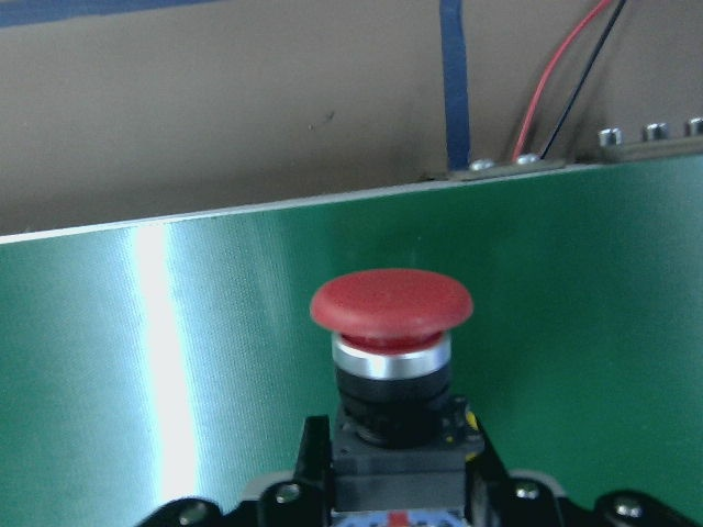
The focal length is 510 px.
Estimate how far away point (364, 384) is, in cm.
13.3
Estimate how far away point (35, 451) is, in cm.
18.3
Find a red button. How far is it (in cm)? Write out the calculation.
Position in the image: (381, 307)
Edge pixels: (311, 310), (471, 310)
Size in pixels = 471 - 311 = 160 px
Actual size ≈ 4.4 cm
Distance from the camera = focal length · actual size / size in pixels = 510 · 4.4 / 160 = 14.0 cm
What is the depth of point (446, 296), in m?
0.137
